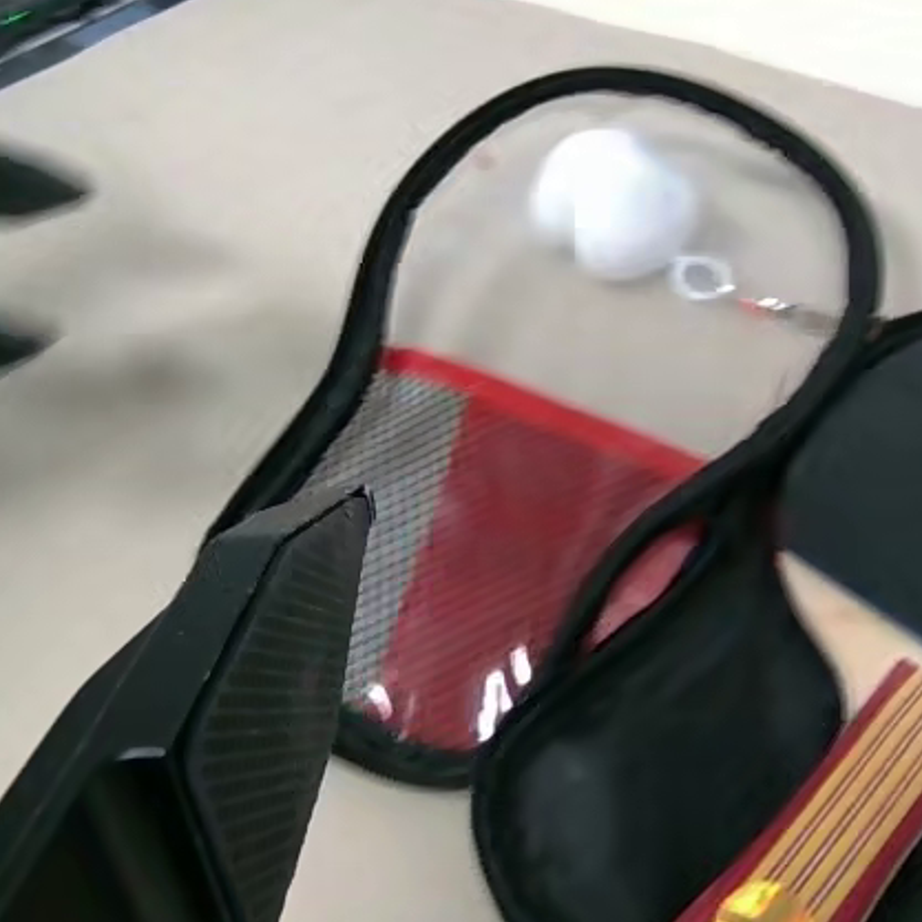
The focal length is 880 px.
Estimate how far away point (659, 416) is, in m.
0.297
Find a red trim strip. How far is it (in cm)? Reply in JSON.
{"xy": [547, 416], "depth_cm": 27.7}
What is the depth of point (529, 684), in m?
0.230
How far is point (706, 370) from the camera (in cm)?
30.7
